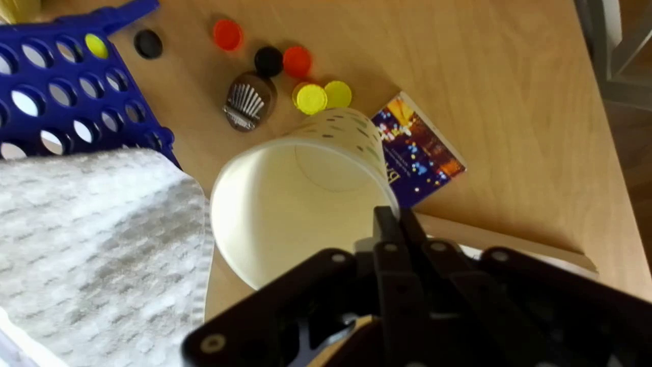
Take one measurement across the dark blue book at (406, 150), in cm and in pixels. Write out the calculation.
Physical size ≈ 10.3 cm
Edges: (378, 112), (436, 191)
Apparent size = √((436 − 378)² + (191 − 112)²) = 98 px
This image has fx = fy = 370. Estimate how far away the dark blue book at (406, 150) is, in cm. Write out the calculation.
Distance from the camera = focal length × physical size ÷ apparent size = 370 × 10.3 ÷ 98 = 38.9 cm
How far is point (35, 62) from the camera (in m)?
0.318
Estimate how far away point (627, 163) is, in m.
1.168
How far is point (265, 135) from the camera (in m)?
0.447
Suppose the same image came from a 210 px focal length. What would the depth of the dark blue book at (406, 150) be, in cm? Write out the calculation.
Distance from the camera = focal length × physical size ÷ apparent size = 210 × 10.3 ÷ 98 = 22.1 cm
